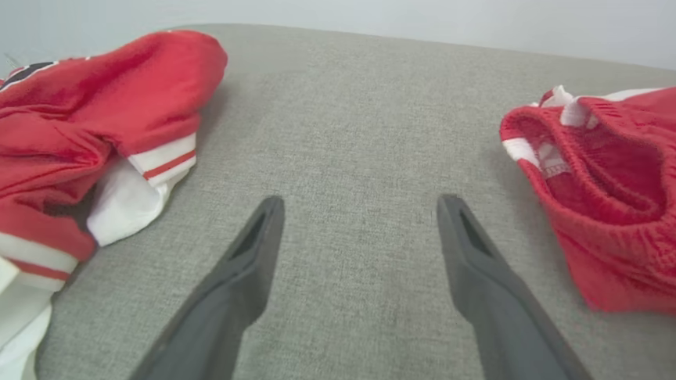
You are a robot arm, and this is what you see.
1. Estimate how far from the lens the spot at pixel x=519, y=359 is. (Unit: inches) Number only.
2.5
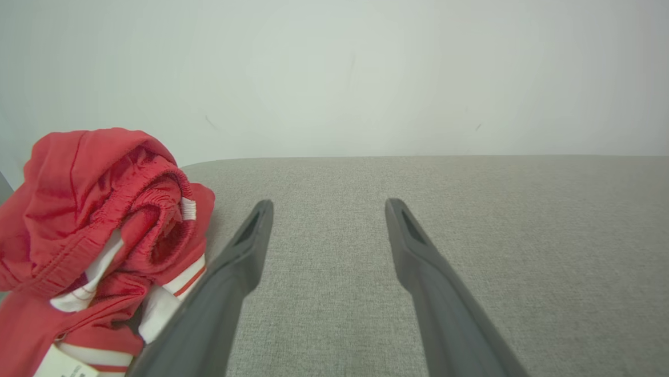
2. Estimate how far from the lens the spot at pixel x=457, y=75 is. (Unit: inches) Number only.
22.3
